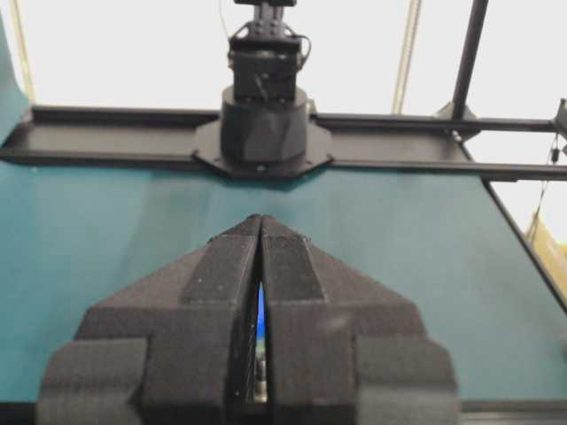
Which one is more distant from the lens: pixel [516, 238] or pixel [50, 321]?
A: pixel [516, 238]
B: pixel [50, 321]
A
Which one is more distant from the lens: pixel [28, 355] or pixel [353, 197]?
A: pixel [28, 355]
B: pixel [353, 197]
B
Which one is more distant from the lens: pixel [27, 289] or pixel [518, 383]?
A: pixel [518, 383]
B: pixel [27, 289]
B
